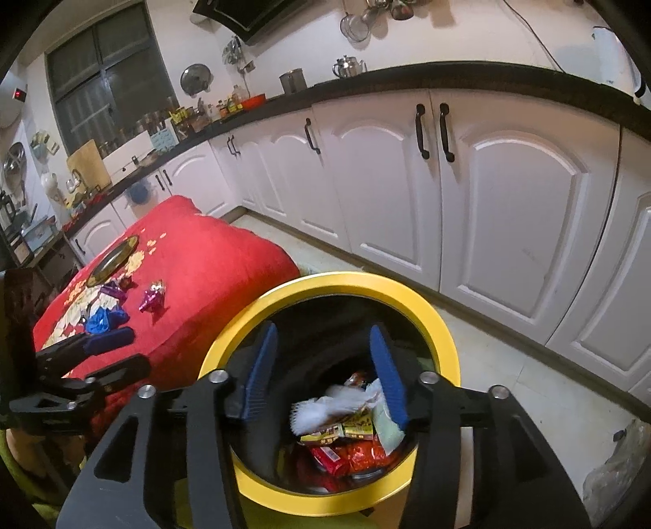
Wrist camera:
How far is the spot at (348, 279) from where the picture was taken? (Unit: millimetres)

303

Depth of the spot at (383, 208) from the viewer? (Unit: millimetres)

713

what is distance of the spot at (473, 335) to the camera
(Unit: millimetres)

656

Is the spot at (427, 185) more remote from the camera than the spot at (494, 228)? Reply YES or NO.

YES.

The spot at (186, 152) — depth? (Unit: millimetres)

1430

